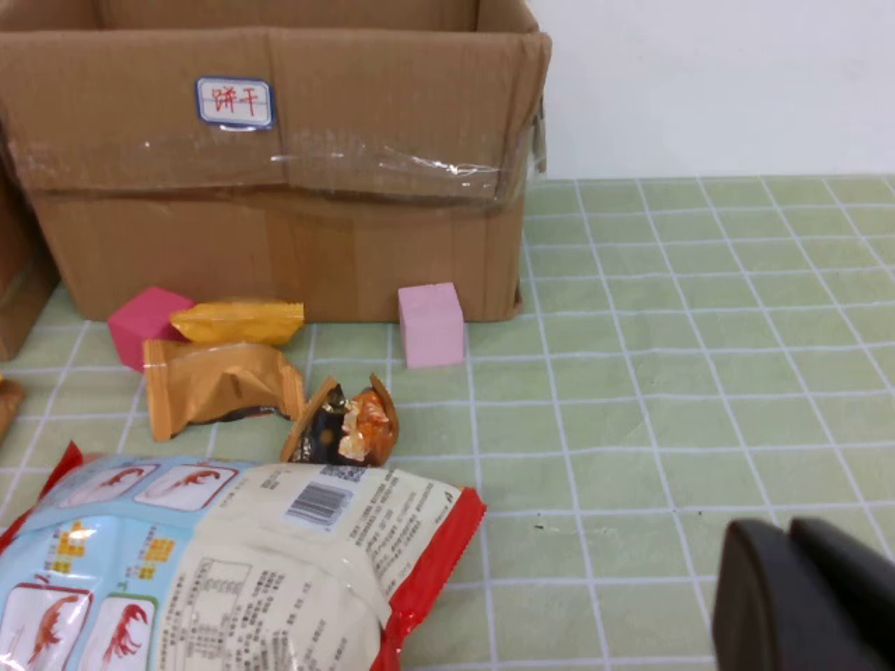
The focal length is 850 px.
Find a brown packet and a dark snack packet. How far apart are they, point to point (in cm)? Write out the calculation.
Brown packet: at (197, 383), depth ≈ 47.8 cm
Dark snack packet: at (343, 432), depth ≈ 44.7 cm
Offset across the image ≈ 8.9 cm
Depth offset = 47.8 − 44.7 = 3.1 cm
Straight-line distance = √(offset across the image² + depth offset²) = √(8.9² + 3.1²) = 9.4 cm
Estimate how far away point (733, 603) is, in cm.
11.0
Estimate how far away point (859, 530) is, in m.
0.437
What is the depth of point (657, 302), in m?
0.579
